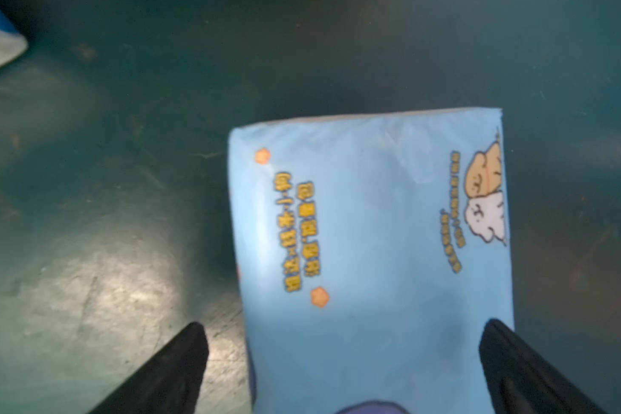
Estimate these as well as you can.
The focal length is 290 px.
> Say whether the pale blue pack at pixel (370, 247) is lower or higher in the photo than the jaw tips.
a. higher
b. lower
a
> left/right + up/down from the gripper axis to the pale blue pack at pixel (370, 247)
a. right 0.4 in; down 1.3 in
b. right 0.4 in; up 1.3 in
b
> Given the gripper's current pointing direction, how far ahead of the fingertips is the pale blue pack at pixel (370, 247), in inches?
0.3 in
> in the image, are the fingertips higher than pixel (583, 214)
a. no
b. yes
a
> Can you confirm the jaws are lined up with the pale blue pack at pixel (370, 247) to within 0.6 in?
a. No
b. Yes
a
